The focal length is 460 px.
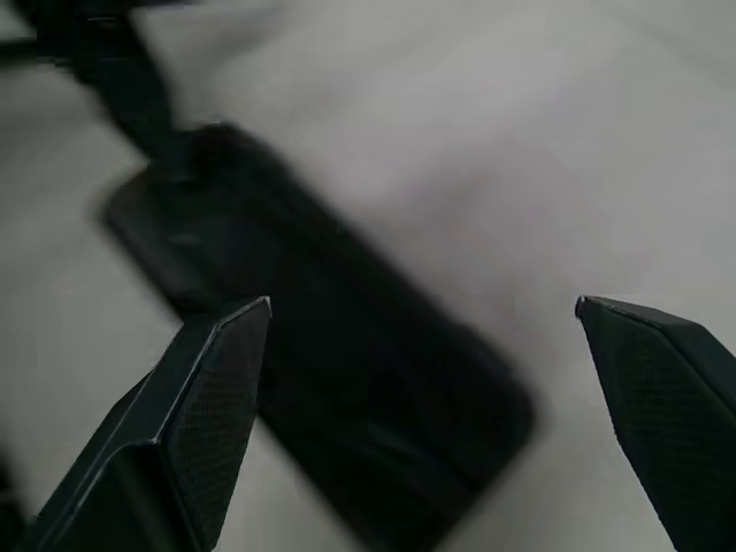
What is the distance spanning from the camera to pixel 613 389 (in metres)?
0.088

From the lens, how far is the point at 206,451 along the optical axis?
0.067 metres

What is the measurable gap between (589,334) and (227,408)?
3.02 inches

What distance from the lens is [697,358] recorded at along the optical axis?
0.219 feet

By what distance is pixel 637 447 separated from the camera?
8.0cm

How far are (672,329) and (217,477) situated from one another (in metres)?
0.077

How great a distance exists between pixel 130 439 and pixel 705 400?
7.7cm

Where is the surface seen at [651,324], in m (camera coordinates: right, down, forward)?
(0.049, 0.008, 0.076)

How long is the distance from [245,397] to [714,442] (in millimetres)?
75

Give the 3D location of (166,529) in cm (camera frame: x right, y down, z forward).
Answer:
(-2.7, 3.4, 6.1)

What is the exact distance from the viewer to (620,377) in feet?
0.282

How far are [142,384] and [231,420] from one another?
0.054 ft

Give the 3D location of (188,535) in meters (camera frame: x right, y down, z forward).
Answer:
(-0.024, 0.036, 0.062)

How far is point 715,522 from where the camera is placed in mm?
63

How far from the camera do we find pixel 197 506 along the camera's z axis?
0.064 m

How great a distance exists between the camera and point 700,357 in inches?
2.63

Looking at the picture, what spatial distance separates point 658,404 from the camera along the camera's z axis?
2.89 inches

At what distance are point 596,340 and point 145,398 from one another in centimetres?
8.7
